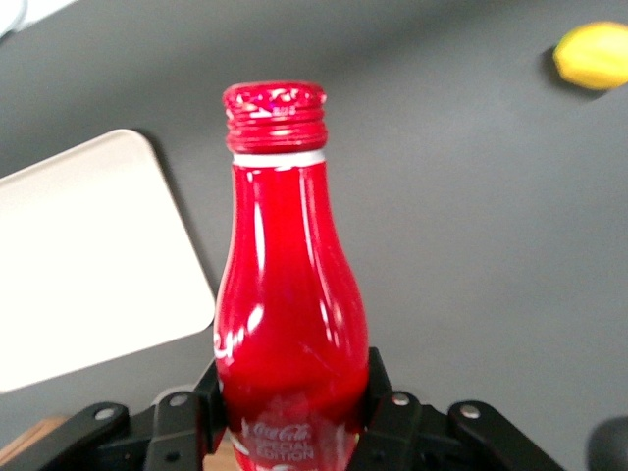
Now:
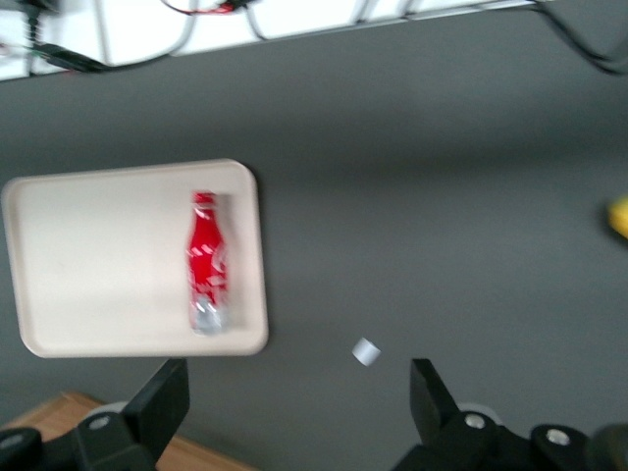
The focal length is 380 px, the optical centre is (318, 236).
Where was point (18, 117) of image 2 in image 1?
out of view
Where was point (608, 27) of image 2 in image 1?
out of view
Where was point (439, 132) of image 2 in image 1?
[334, 24]
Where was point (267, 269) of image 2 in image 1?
[197, 236]
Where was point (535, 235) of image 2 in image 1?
[477, 112]
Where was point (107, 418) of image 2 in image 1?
on the gripper
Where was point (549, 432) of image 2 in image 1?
on the gripper
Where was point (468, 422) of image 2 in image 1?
on the gripper
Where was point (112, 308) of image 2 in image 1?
[57, 323]
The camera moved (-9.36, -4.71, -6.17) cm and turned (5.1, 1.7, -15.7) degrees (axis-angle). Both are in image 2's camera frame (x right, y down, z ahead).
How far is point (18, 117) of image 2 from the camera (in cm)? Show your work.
Match in image 1: out of view, so can't triangulate
Estimated depth ≈ 54.0 cm
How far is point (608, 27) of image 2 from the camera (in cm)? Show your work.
Match in image 1: out of view, so can't triangulate
Estimated depth ≈ 44.8 cm
